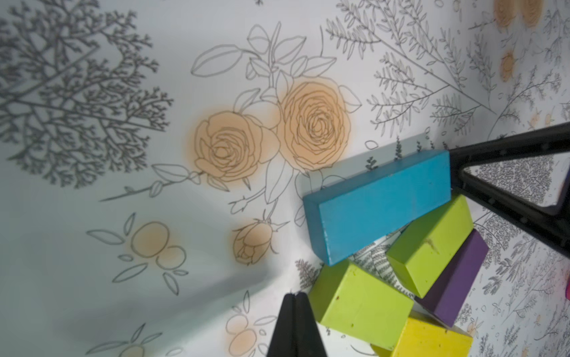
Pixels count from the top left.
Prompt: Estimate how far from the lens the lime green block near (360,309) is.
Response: 0.112 m

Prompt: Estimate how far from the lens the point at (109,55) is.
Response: 0.072 m

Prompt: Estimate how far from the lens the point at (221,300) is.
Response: 0.098 m

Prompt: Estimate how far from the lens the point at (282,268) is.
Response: 0.108 m

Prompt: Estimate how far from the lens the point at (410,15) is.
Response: 0.120 m

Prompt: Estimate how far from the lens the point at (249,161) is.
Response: 0.095 m

